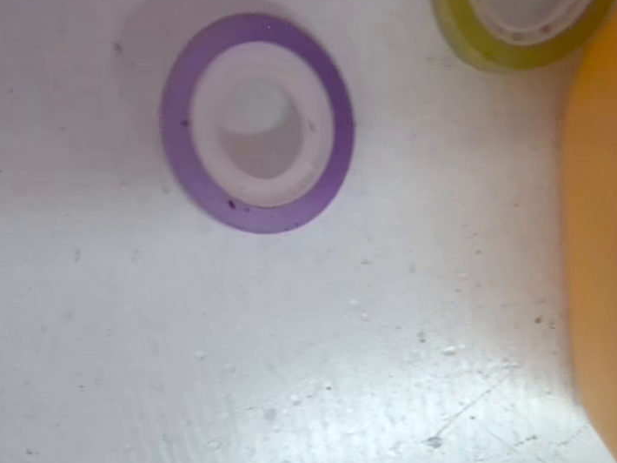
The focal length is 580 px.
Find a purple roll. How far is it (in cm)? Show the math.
Location: (252, 49)
Endpoints: (183, 49), (333, 199)
Size in pixels = sqrt((333 - 183)^2 + (199 - 49)^2) = 212 px
Real size: about 5.8 cm
Depth = focal length * real size / size in pixels = 580 * 5.8 / 212 = 15.9 cm
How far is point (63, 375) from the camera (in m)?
0.19
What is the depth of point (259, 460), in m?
0.20
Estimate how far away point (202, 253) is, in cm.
18.1
